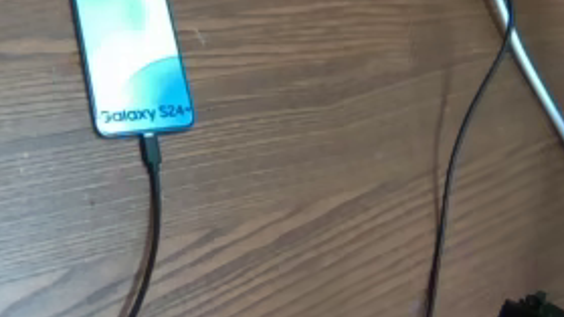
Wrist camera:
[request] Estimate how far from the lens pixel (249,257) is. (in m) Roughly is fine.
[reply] 0.48 m.
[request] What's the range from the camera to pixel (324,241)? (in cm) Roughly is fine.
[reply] 51 cm.
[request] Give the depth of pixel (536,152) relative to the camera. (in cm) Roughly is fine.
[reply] 66 cm.
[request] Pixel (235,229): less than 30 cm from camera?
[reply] No.
